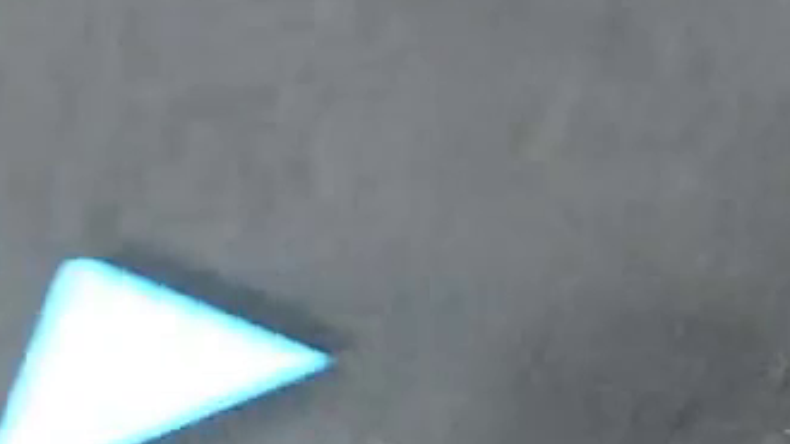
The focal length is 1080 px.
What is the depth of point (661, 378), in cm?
14.6
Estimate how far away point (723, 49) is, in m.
0.144
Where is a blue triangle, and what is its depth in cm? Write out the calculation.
Location: (135, 375)
Edge pixels: (81, 261), (154, 438)
Size in the image = √((154 − 81)² + (438 − 261)²) = 191 px
Actual size ≈ 2.4 cm
Distance from the camera = focal length × actual size / size in the image = 1080 × 2.4 / 191 = 13.6 cm
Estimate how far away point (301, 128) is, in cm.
14.3
